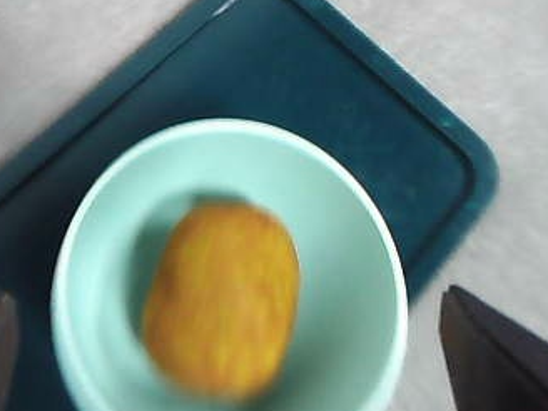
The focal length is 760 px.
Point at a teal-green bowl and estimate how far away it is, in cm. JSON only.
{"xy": [345, 350], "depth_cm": 28.0}
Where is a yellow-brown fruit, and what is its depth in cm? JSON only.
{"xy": [221, 299], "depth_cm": 26.6}
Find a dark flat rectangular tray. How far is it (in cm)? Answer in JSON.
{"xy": [306, 60], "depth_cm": 36.4}
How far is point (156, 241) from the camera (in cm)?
31.0
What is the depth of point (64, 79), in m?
0.34
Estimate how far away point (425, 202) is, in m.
0.35
